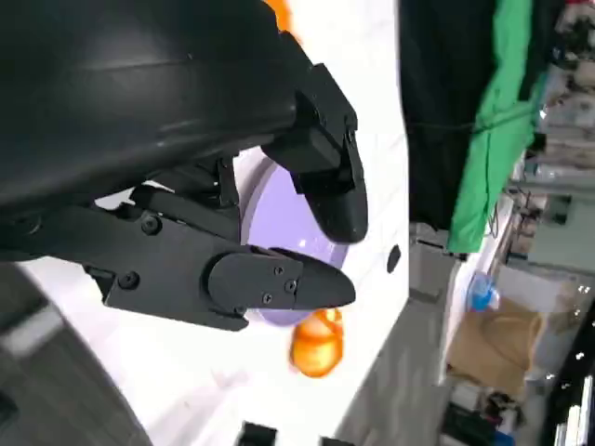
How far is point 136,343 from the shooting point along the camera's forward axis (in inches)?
10.34

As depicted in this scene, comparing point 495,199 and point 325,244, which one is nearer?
point 325,244

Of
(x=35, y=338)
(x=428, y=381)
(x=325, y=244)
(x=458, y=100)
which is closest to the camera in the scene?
(x=325, y=244)

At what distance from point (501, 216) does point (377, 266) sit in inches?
38.10

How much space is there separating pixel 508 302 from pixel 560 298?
5016 mm

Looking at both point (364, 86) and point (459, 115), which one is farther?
point (459, 115)

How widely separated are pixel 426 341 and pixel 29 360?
3814 millimetres

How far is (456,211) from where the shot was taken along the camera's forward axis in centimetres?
83.6

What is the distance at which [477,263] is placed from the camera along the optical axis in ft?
4.050

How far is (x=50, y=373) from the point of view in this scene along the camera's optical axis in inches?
36.32

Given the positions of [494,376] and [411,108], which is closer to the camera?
[411,108]

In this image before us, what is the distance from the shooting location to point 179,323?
0.292 metres

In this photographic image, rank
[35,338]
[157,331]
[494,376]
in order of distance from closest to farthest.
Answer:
[157,331]
[35,338]
[494,376]

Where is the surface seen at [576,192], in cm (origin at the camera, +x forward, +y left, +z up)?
(119.5, -90.6, 10.5)

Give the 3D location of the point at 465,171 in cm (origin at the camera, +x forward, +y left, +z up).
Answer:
(78.1, -34.8, 11.4)

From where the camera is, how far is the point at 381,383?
10.188 ft

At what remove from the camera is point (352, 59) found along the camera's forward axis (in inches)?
16.55

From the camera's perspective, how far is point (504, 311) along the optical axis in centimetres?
122.4

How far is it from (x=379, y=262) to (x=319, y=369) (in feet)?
0.859

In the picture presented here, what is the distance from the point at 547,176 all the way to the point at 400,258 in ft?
3.144

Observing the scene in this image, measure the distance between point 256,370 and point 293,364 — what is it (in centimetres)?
7.9

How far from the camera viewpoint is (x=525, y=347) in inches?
44.30

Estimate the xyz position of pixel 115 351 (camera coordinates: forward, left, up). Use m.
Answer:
(0.250, 0.129, -0.088)
